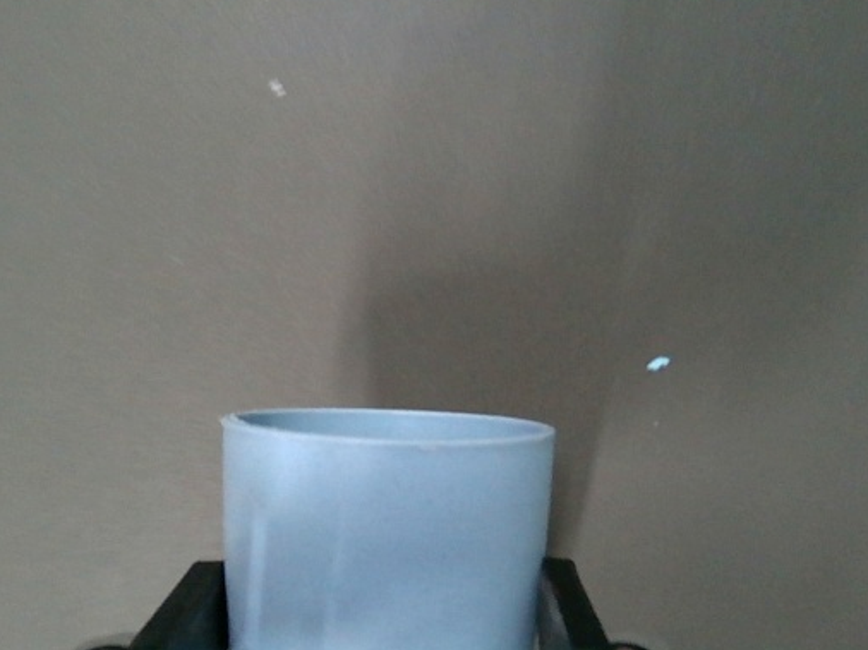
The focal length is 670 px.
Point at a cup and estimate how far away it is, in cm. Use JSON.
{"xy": [386, 529], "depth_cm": 12.4}
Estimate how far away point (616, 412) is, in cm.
22.9
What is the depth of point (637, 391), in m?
0.228
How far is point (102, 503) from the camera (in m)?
0.233
